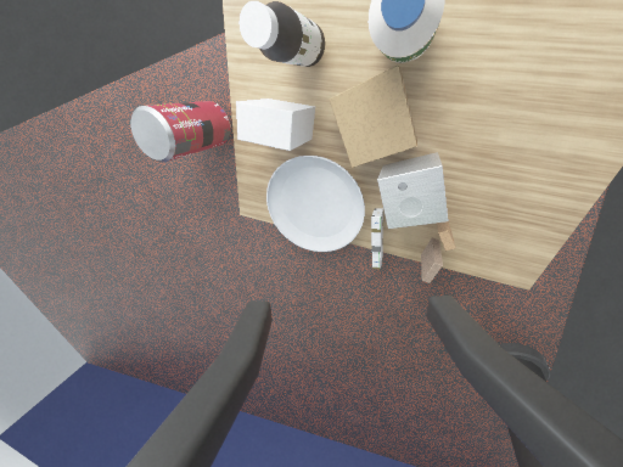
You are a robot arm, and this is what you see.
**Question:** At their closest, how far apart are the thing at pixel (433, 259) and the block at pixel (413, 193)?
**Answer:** 5.6 cm

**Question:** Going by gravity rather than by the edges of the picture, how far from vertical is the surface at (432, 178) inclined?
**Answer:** 90 deg

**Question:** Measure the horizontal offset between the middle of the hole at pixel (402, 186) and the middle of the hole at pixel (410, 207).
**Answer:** 2.8 cm

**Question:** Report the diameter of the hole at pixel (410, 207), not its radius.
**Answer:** 2.6 cm

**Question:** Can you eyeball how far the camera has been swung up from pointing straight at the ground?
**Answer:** 36 deg

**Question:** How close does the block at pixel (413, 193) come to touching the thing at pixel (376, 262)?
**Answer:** 1.2 cm

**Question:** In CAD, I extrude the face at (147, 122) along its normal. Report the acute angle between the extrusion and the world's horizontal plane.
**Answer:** 90 deg

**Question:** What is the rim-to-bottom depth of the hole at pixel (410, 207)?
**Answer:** 0.4 cm

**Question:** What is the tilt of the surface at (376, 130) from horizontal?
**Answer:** 0 deg

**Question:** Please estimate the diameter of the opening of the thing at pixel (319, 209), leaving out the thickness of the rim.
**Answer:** 16.0 cm

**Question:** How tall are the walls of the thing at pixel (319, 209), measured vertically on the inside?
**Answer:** 1.5 cm

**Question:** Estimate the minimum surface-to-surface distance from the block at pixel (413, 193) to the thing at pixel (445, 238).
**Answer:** 1.8 cm

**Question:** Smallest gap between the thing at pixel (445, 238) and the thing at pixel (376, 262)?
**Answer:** 7.2 cm

